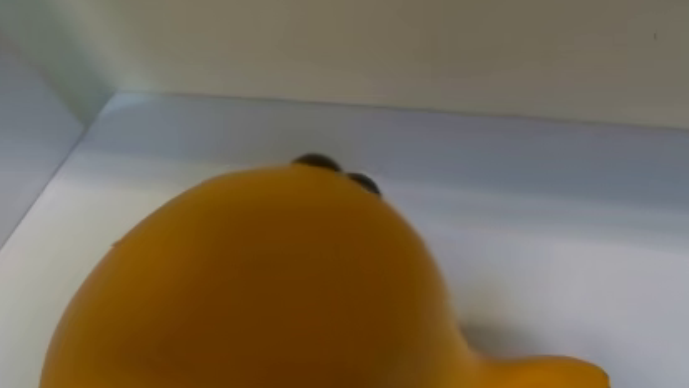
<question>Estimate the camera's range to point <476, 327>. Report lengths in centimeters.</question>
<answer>19 cm</answer>
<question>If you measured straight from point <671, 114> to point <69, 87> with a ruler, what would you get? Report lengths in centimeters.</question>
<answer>29 cm</answer>
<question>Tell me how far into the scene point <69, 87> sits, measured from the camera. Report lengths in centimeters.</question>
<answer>30 cm</answer>
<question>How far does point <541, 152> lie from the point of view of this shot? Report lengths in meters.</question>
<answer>0.23 m</answer>
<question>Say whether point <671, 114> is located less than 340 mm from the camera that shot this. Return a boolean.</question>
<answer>true</answer>
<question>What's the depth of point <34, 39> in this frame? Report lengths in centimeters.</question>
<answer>28 cm</answer>
